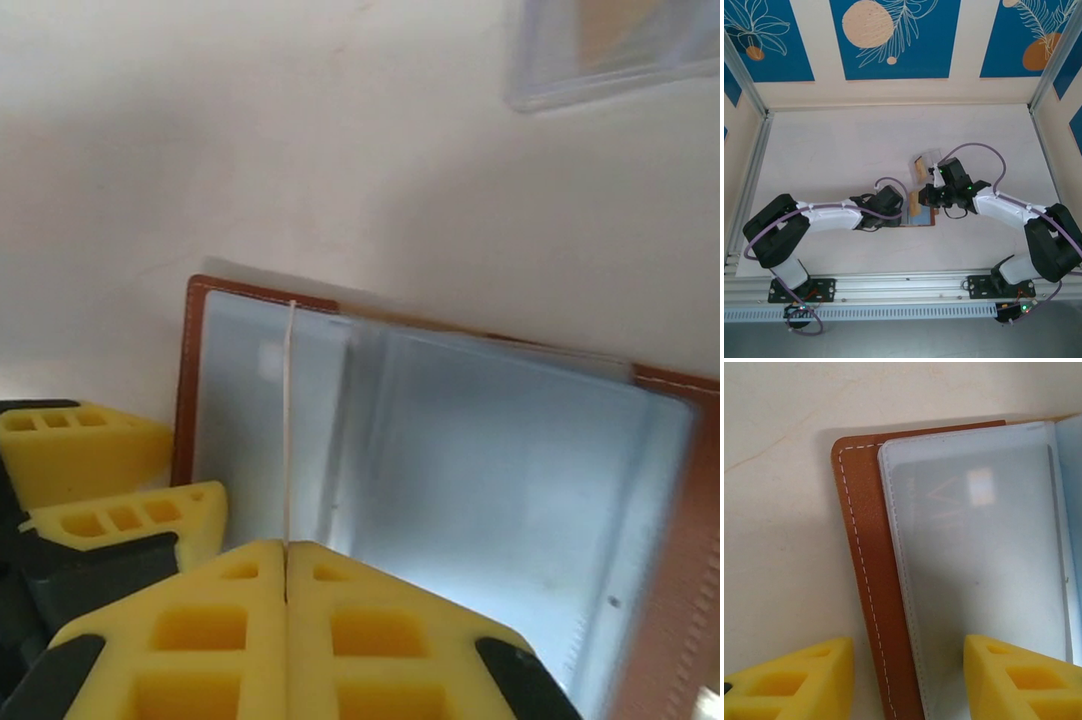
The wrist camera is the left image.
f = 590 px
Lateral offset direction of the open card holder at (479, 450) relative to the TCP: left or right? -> Right
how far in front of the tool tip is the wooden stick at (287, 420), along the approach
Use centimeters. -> About 8.1cm
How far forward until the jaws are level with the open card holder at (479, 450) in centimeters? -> About 5.0cm
